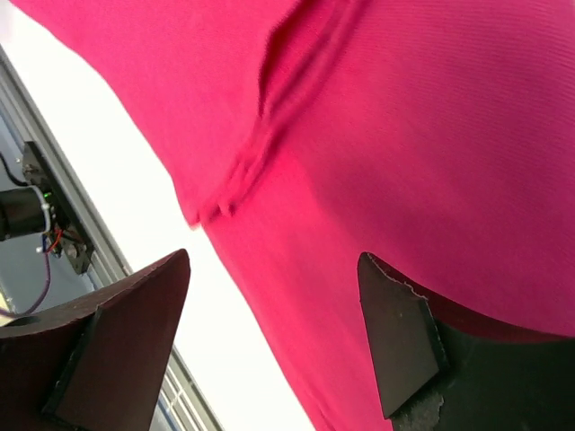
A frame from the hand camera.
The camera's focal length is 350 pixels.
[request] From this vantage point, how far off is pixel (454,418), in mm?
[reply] I'd say 70 millimetres.
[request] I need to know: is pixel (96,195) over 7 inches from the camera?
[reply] Yes.
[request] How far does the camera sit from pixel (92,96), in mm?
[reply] 359 millimetres, roughly.
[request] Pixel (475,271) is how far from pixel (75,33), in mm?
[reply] Roughly 345 millimetres in a straight line.
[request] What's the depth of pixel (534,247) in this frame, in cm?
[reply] Roughly 12.7 centimetres from the viewpoint.
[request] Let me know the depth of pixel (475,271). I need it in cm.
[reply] It's about 14.6 centimetres away.
